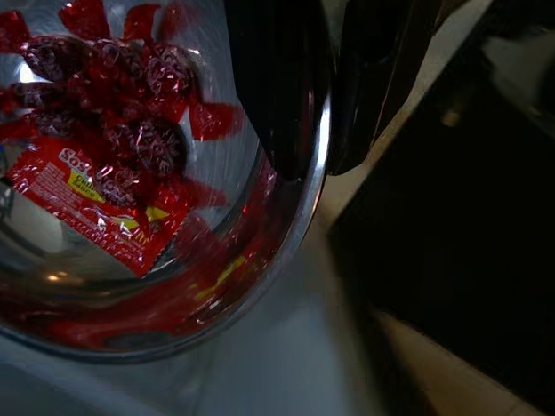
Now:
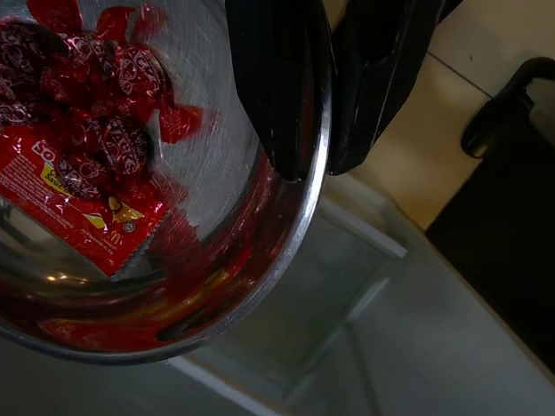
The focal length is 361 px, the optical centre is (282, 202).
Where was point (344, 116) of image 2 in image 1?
on the gripper
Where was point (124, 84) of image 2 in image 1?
moved
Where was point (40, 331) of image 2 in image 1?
moved
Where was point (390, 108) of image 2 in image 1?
on the gripper
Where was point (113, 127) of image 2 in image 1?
moved
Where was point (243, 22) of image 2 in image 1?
on the gripper
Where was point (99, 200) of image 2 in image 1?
moved
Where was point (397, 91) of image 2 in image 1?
on the gripper
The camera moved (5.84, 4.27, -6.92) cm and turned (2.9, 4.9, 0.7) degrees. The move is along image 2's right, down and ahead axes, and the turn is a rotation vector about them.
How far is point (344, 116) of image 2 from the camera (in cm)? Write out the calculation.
Same point in image 1: it moves with the camera, so can't triangulate
Depth ~ 8.0 cm
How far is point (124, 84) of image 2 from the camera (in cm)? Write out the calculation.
Same point in image 1: it moved, so can't triangulate
Depth ~ 14.8 cm
